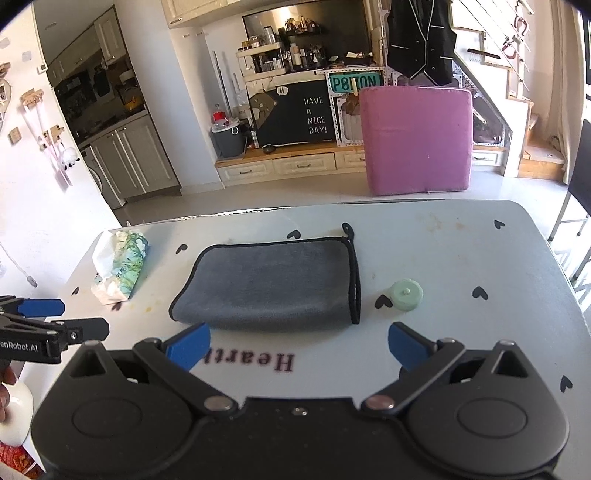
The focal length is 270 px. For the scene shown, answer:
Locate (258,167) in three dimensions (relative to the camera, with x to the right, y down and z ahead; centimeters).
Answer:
(-34.0, -70.3, 209.3)

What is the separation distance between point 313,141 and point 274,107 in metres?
0.394

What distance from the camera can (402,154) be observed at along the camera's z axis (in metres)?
1.578

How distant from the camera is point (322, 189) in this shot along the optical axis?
1.950m

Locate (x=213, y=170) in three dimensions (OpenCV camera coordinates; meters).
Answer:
(-0.741, -0.722, 2.153)

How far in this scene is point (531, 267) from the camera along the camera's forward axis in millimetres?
359

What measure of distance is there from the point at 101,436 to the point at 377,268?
1.416ft

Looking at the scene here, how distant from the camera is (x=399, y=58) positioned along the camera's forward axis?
4.300 ft

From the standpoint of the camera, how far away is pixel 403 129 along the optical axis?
1484 mm

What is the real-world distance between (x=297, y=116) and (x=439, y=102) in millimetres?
1005

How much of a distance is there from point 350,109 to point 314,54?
480 millimetres

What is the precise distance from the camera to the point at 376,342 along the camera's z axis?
34.5cm

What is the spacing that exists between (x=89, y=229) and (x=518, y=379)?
4.763 feet

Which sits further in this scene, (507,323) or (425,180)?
(425,180)

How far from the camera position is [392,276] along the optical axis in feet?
1.366

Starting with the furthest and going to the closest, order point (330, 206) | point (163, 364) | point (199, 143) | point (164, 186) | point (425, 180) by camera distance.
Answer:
point (164, 186)
point (199, 143)
point (425, 180)
point (330, 206)
point (163, 364)

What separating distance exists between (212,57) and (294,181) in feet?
4.428

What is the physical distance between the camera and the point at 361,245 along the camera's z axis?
0.478 meters

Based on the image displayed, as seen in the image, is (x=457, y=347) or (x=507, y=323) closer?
(x=457, y=347)

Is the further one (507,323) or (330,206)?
(330,206)

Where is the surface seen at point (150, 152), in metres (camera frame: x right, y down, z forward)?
(-1.357, -0.931, 2.089)

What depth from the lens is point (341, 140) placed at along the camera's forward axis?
73.49 inches

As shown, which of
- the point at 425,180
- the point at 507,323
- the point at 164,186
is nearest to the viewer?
the point at 507,323
